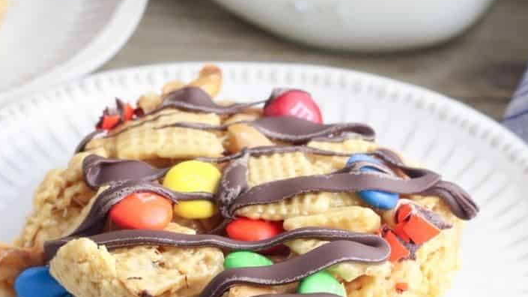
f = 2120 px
What's the straight distance from the green m&m candy @ 321,286 over to the orange m&m candy @ 141,212 (centimeters)? No need to be exact.
Answer: 4 cm
